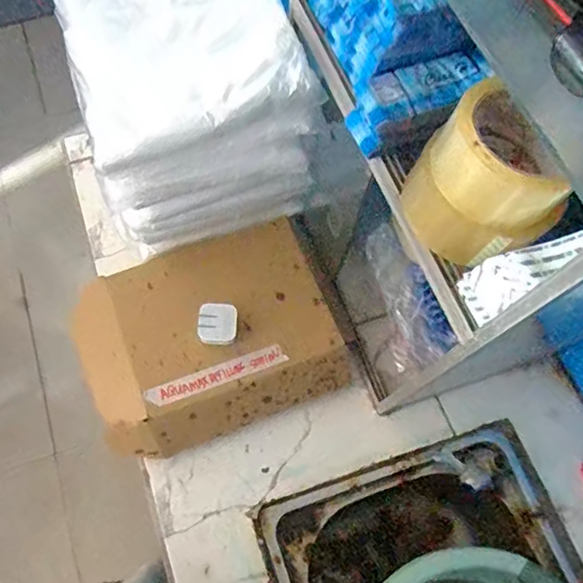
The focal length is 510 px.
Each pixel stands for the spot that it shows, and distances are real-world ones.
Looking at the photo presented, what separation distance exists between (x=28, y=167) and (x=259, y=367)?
1.344 metres

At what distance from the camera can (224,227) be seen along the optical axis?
2.266ft

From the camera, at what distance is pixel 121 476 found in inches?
57.52

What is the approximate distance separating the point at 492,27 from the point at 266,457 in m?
0.518

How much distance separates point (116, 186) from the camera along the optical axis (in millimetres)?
532

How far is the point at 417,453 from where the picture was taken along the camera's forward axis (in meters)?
0.668

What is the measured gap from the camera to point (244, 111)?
1.648ft

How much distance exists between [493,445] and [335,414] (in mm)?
202

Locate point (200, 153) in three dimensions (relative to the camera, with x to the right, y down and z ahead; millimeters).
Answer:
(-94, -141, 522)

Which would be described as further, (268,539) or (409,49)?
(268,539)

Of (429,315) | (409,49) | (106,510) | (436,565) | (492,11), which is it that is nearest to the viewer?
(492,11)

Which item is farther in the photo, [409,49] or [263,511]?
[263,511]

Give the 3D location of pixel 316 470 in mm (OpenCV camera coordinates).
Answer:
(32, 233, 656)

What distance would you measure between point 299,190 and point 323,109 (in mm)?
155

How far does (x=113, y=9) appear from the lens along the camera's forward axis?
544mm

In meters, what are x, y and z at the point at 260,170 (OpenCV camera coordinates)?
(-0.036, -0.135, 0.577)

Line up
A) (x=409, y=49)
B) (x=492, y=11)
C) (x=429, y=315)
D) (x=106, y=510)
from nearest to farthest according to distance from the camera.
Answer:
(x=492, y=11) → (x=409, y=49) → (x=429, y=315) → (x=106, y=510)

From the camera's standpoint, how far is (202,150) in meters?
0.520

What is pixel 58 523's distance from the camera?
1.363 meters

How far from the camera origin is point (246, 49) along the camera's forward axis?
0.527 meters

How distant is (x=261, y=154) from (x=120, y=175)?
0.152 m

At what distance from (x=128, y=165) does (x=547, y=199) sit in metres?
0.374

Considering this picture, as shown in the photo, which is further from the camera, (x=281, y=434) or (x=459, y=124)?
(x=281, y=434)
